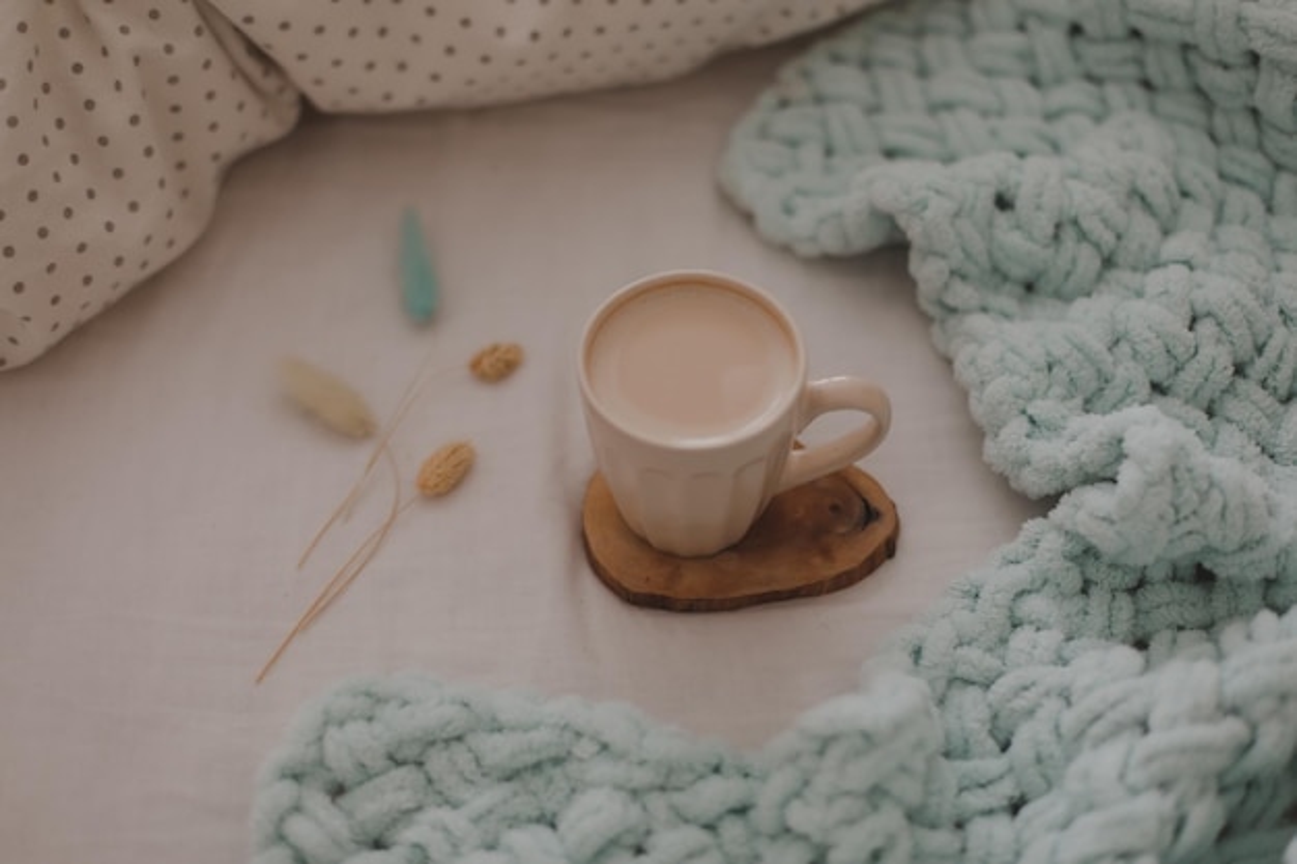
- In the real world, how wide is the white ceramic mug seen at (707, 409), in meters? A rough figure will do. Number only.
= 0.10
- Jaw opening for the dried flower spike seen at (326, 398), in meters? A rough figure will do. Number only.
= 0.02
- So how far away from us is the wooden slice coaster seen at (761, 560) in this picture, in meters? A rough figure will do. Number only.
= 0.84
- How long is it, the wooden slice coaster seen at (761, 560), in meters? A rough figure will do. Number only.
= 0.12
